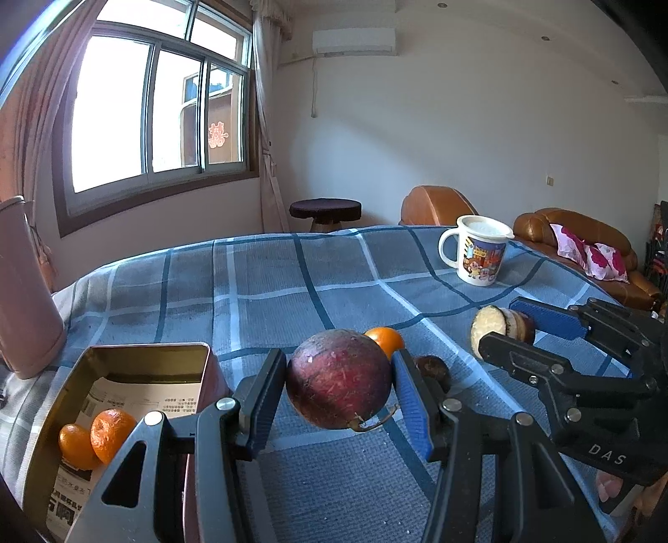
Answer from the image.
(1) 3.3 cm of clearance, enough for the round dark red fruit @ (339, 374)? Return JSON.
Solution: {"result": false}
(2) How far apart are the blue checked cloth @ (246, 296) and the round dark red fruit @ (339, 374) in real space, point to point in centimeters? Return JSON.
Solution: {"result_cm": 24.8}
(3) How far does the camera sit from the round dark red fruit @ (339, 374) in centimeters? Return JSON.
Solution: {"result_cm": 10.1}
(4) What's the depth to the blue checked cloth in centimeters? Return JSON.
Solution: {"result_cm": 31.8}
